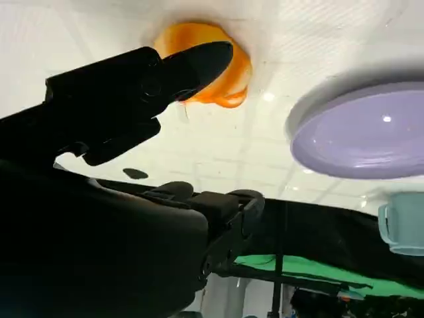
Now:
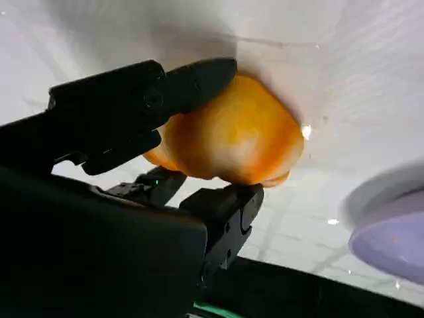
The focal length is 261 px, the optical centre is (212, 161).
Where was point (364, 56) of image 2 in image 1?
[277, 23]
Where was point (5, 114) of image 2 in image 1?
[21, 85]
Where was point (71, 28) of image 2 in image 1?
[100, 13]
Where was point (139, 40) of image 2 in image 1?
[148, 20]
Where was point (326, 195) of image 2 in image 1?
[274, 119]
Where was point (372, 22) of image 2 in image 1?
[277, 6]
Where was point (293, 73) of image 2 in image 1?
[242, 35]
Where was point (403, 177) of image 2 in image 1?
[314, 97]
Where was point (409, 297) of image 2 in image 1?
[344, 203]
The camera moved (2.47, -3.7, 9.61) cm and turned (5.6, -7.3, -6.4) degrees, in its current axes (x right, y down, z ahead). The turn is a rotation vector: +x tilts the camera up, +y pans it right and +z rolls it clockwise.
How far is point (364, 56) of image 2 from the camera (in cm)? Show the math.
In image 1: (277, 23)
Lens distortion: small
Corrected for the turn = (277, 23) rotated by (-5.6, 7.3, 6.4) degrees = (324, 59)
Disparity in x = 324 - 364 = -40 px
Pixels from centre = 324 - 212 = 112 px
Depth = (focal length * move right - pixels from centre * move ahead) / disparity = (261 * 2.47 - 112 * 9.61) / (-40) = (644.67 - 1076.32) / (-40) = -431.65 / (-40) = 10.8 cm
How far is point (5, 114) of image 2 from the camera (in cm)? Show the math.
In image 1: (21, 85)
Lens distortion: small
Corrected for the turn = (21, 85) rotated by (-5.6, 7.3, 6.4) degrees = (79, 100)
Disparity in x = 79 - 5 = 74 px
Pixels from centre = 79 - 212 = -133 px
Depth = (focal length * move right - pixels from centre * move ahead) / disparity = (261 * 2.47 - (-133) * 9.61) / 74 = (644.67 - (-1278.13)) / 74 = 1922.8 / 74 = 26.0 cm
